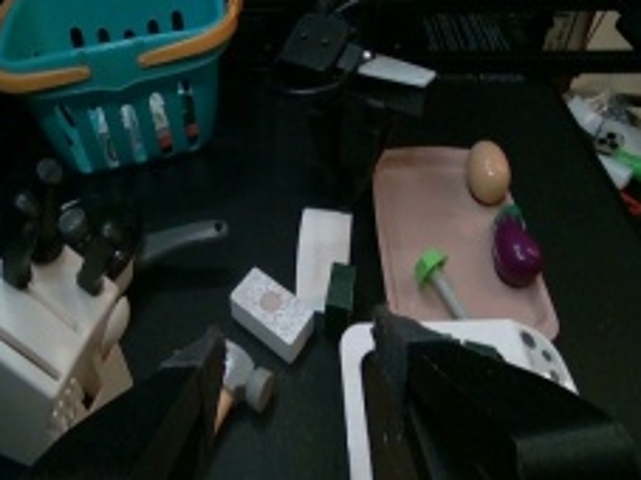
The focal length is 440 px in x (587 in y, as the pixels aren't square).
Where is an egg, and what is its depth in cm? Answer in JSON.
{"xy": [492, 170], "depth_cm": 45.4}
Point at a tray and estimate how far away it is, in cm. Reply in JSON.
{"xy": [424, 201], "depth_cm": 47.5}
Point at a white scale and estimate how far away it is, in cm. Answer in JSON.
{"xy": [357, 447], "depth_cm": 30.0}
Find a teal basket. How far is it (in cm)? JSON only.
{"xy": [100, 60], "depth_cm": 42.7}
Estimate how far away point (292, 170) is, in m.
0.511
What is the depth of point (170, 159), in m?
0.526
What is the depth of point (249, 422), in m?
0.346
